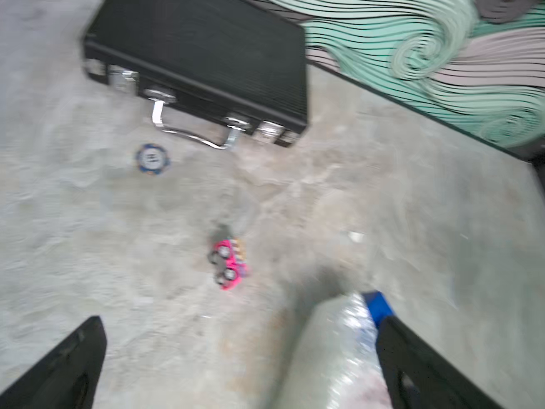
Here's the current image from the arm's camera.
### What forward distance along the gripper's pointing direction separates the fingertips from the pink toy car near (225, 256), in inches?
The approach-axis offset between the TCP and the pink toy car near (225, 256) is 6.7 in.

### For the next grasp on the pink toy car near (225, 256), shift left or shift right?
From the hand's current position, the pink toy car near (225, 256) is to the left.

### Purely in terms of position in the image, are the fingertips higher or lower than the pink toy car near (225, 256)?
In the image, the fingertips appear lower than the pink toy car near (225, 256).

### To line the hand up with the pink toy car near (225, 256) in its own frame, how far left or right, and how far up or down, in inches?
In the end effector's frame, pointing the fingers straight at the pink toy car near (225, 256) calls for a shift of 0.7 in to the left and 5.4 in down.

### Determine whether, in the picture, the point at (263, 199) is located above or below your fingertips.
In the picture, the point at (263, 199) is above the fingertips.

